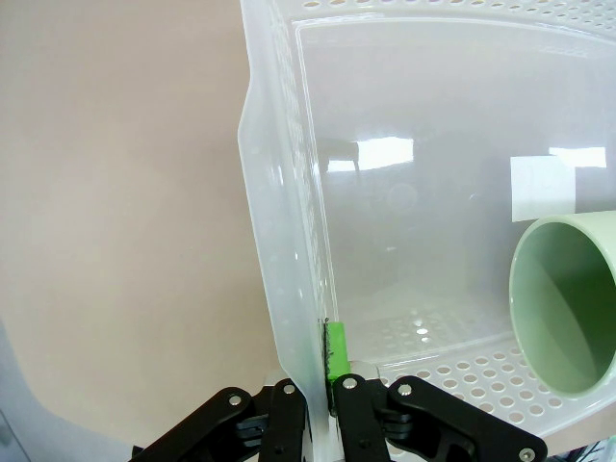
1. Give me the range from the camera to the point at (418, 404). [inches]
3.5 in
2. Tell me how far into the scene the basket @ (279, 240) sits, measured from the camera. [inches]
3.6 in
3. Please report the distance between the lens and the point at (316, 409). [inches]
4.0 in
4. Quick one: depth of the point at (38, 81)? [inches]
8.9 in
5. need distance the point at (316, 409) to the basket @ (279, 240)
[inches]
2.2 in
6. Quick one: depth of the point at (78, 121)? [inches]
8.9 in
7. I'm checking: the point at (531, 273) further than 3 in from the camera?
yes
